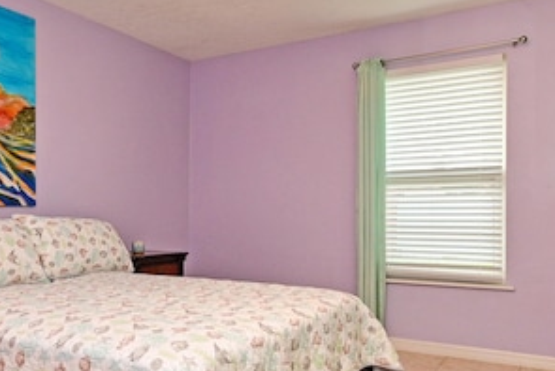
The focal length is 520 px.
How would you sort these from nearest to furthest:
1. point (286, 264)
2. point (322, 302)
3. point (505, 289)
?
point (322, 302)
point (505, 289)
point (286, 264)

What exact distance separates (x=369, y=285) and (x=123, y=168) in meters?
2.13

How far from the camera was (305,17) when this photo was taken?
13.1 ft

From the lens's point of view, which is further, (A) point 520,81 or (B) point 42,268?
(A) point 520,81

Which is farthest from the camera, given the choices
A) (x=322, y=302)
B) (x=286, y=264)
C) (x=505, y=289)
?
(x=286, y=264)

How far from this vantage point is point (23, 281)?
102 inches

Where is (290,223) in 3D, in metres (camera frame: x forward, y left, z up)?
(4.48, -0.08, -0.33)

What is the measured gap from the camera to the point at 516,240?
3773mm

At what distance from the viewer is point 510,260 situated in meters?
3.78

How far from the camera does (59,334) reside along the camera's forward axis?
1625 millimetres

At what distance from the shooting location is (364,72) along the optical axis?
413 centimetres

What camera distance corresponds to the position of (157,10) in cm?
370

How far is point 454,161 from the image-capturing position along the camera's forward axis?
3954mm

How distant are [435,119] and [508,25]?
2.48 ft

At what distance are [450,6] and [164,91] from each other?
2.35 meters

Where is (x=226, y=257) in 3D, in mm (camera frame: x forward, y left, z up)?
(4751, 491, -664)

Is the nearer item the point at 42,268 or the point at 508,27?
the point at 42,268

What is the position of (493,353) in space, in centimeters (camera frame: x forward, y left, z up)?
(377, -147, -117)

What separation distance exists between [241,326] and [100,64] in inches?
112

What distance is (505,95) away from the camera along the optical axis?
12.6ft

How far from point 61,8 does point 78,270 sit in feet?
6.22

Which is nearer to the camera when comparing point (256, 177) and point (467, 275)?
point (467, 275)

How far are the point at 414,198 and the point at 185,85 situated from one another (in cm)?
232
